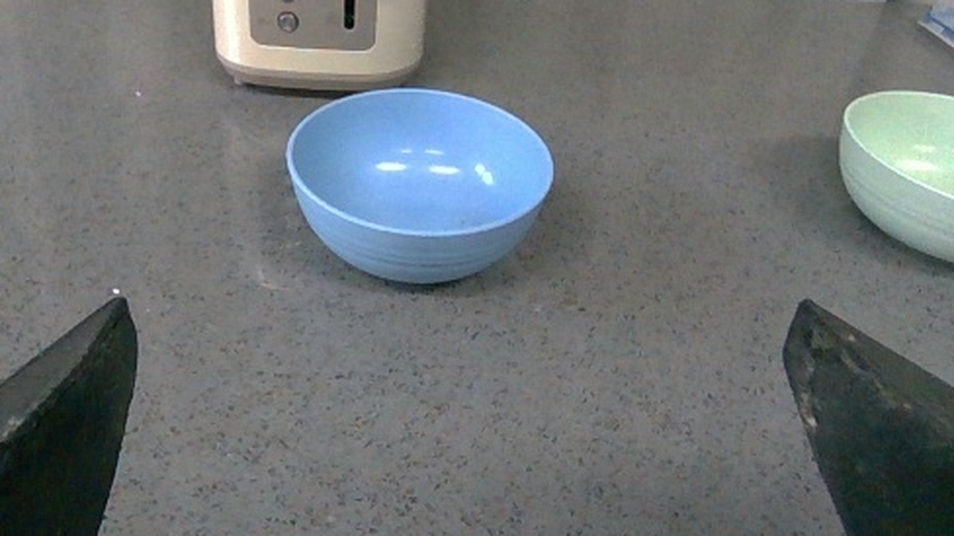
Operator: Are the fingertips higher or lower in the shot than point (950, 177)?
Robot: Lower.
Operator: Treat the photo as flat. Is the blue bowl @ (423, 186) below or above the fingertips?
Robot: Above.
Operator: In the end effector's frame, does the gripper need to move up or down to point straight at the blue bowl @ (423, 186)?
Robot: Down.
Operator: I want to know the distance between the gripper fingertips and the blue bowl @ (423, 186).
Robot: Approximately 0.359 metres.
